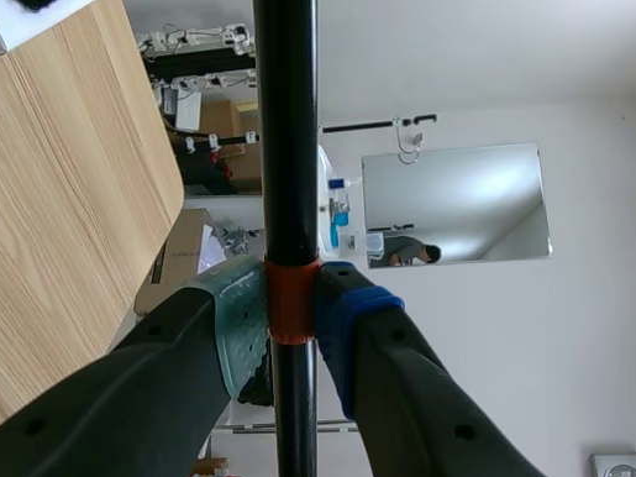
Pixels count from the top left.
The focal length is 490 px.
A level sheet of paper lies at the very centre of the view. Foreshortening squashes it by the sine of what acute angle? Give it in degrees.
8°
